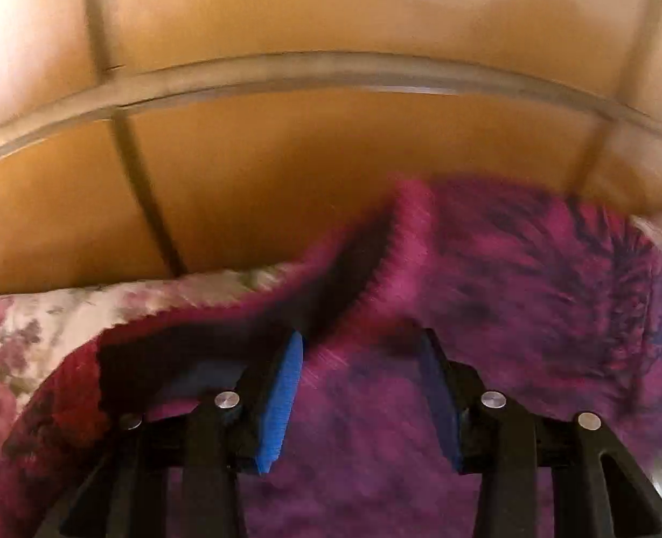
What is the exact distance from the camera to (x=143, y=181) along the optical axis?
0.599ft

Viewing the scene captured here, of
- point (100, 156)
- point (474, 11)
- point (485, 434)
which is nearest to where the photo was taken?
point (485, 434)

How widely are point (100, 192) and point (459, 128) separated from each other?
0.793ft

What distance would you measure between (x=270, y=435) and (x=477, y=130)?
0.698ft

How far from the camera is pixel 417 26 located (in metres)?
0.136

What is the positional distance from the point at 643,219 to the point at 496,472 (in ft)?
1.689

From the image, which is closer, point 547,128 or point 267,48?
point 267,48

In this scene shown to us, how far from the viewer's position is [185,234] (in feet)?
0.733

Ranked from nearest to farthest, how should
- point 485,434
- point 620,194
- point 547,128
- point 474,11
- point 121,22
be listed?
point 485,434
point 121,22
point 474,11
point 547,128
point 620,194

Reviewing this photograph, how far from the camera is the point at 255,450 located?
0.210 feet

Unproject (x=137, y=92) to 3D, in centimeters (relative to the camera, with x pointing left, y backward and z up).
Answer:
(10.6, -13.8, 9.2)

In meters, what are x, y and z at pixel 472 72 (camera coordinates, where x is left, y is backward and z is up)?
(-0.082, -0.160, 0.117)

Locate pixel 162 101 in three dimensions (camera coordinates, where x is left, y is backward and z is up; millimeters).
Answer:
(93, -146, 88)

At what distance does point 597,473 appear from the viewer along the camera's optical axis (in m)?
0.042

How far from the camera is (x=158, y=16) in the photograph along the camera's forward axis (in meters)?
0.109

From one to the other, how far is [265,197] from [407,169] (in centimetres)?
9.7

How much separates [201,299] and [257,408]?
0.180 meters

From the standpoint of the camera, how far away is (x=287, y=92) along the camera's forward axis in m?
0.159

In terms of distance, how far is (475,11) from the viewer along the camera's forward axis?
128 millimetres

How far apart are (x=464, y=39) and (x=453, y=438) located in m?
0.189

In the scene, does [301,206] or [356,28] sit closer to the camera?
[356,28]

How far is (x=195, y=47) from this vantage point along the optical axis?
128mm

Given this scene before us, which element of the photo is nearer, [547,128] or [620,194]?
[547,128]
